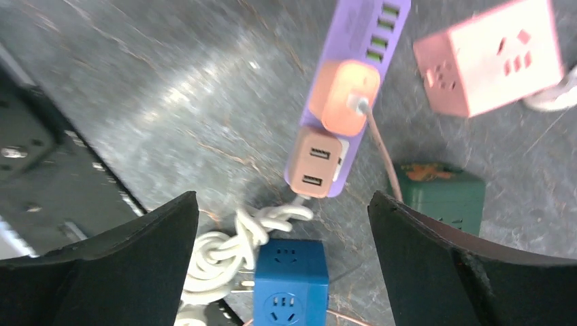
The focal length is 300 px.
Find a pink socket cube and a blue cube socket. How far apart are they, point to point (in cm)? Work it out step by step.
Pink socket cube: at (489, 60), depth ~ 18.2 cm
Blue cube socket: at (291, 274), depth ~ 22.8 cm
Difference in the image plane ~ 19.4 cm
Depth difference = 22.8 - 18.2 = 4.6 cm
Total distance = sqrt(difference in the image plane**2 + depth difference**2) = sqrt(19.4**2 + 4.6**2) = 19.9 cm
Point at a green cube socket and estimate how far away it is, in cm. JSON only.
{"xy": [441, 189], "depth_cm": 20.6}
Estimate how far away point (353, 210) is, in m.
0.273
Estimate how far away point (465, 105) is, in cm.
19.3
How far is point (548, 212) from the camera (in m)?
0.269
